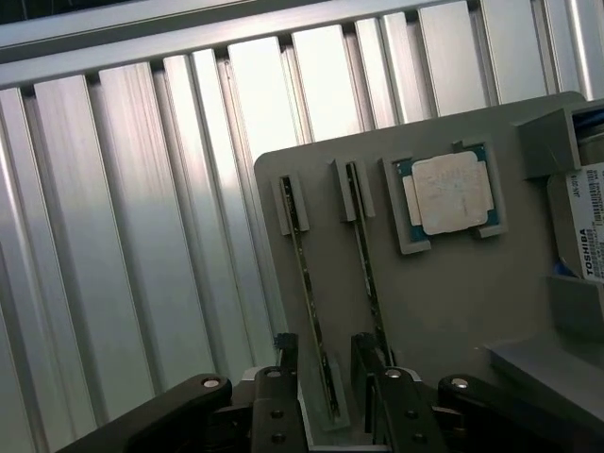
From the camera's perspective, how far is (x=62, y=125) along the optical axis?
22.6cm

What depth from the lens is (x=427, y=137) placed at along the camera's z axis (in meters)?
0.222

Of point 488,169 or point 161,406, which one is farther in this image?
point 488,169

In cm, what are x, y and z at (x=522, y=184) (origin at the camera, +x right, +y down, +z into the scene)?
(13.4, -2.8, 22.3)

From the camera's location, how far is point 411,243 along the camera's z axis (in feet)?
0.696

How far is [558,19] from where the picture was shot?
232mm

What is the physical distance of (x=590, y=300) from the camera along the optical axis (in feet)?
0.643

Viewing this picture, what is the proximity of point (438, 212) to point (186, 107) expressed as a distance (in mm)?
163

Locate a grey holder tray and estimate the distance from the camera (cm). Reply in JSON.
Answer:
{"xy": [444, 311], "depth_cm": 22.3}

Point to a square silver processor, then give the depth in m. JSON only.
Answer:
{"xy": [448, 194], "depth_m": 0.209}

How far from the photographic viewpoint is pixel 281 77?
0.752 ft

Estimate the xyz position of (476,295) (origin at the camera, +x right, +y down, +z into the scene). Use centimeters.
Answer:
(10.6, 3.9, 22.4)

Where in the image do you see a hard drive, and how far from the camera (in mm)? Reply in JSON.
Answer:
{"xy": [590, 236], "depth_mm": 192}

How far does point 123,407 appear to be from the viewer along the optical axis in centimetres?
23.0

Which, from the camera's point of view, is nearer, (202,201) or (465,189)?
(465,189)

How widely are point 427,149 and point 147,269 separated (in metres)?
0.185

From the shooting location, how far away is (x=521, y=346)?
22.0 centimetres

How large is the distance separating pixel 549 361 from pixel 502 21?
0.670ft

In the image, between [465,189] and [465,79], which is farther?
[465,79]

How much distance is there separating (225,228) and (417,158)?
0.407ft
